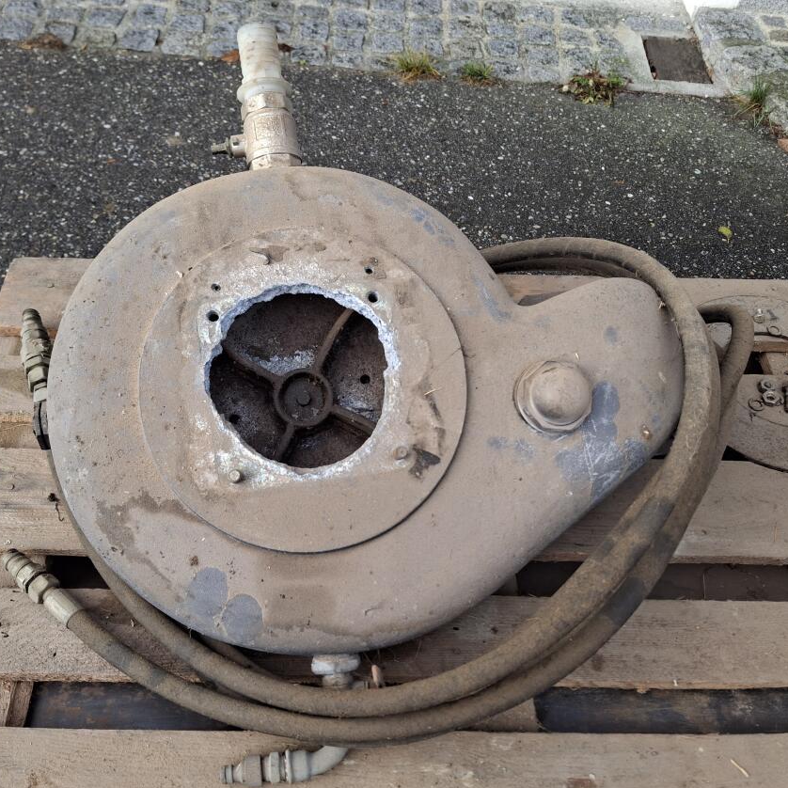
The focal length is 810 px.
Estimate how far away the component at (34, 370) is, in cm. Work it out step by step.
Endpoints: (37, 310), (37, 443)
True size ≈ 16.4 cm
Size in the image = 443 - 310 = 133 px
Depth = focal length × true size / size in the image = 810 × 16.4 / 133 = 99.9 cm
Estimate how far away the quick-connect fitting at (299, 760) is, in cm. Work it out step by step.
Endpoints: (356, 655), (248, 786)
True size ≈ 16.2 cm
Size in the image = √((356 - 248)² + (786 - 655)²) = 170 px
Depth = focal length × true size / size in the image = 810 × 16.2 / 170 = 77.2 cm
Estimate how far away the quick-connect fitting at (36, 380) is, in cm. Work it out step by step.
Endpoints: (36, 310), (36, 441)
True size ≈ 16.2 cm
Size in the image = 441 - 310 = 131 px
Depth = focal length × true size / size in the image = 810 × 16.2 / 131 = 100.2 cm
